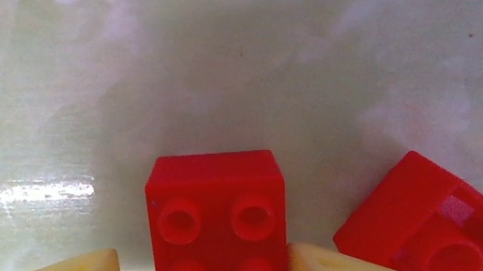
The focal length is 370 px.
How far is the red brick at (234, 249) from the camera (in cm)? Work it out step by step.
Real size ≈ 3.0 cm
Edges: (153, 254), (287, 246)
Size in pixels = √((287 - 153)² + (254 - 246)²) = 134 px
Depth = focal length · real size / size in pixels = 370 · 3.0 / 134 = 8.3 cm
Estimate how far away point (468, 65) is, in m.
0.090
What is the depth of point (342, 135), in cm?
9.6
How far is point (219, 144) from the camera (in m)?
0.099
